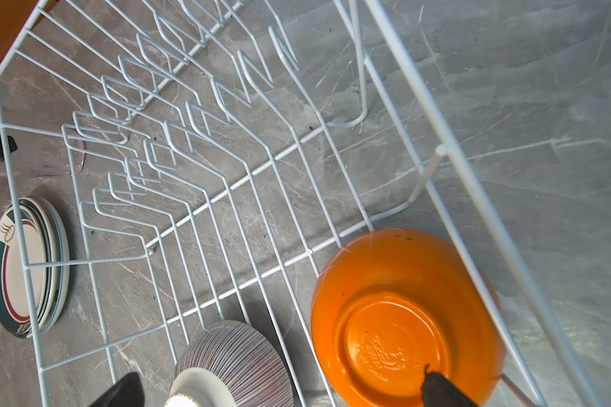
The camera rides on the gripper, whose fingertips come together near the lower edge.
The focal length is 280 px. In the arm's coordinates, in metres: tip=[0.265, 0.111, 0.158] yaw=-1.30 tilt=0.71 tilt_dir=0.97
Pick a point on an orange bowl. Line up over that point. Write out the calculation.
Orange bowl: at (402, 330)
Where the gripper would land: (336, 332)
Error right in the picture ≈ 0.032 m
Error up in the picture ≈ 0.005 m
Picture right, in the arm's axes = (cos(yaw), sin(yaw)) = (cos(-1.30), sin(-1.30)) = (0.267, -0.964)
Picture up, in the arm's axes = (-sin(yaw), cos(yaw)) = (0.964, 0.267)
Move = error right × picture right + error up × picture up = 0.032 × (0.267, -0.964) + 0.005 × (0.964, 0.267) = (0.013, -0.030) m
Target = tip + move = (0.265, 0.111) + (0.013, -0.030) = (0.278, 0.081) m
Distance to move = √(0.013² + (-0.030)²) = 0.033 m
Already lined up (within 0.02 m)? 0.033 ≥ 0.02, so no
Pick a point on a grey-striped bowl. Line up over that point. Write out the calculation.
Grey-striped bowl: at (237, 393)
Where the gripper would land: (336, 332)
Error right in the picture ≈ -0.078 m
Error up in the picture ≈ -0.056 m
Picture right, in the arm's axes = (cos(yaw), sin(yaw)) = (cos(-1.30), sin(-1.30)) = (0.267, -0.964)
Picture up, in the arm's axes = (-sin(yaw), cos(yaw)) = (0.964, 0.267)
Move = error right × picture right + error up × picture up = -0.078 × (0.267, -0.964) + (-0.056) × (0.964, 0.267) = (-0.075, 0.060) m
Target = tip + move = (0.265, 0.111) + (-0.075, 0.060) = (0.190, 0.171) m
Distance to move = √((-0.075)² + 0.060²) = 0.096 m
Already lined up (within 0.02 m)? 0.096 ≥ 0.02, so no
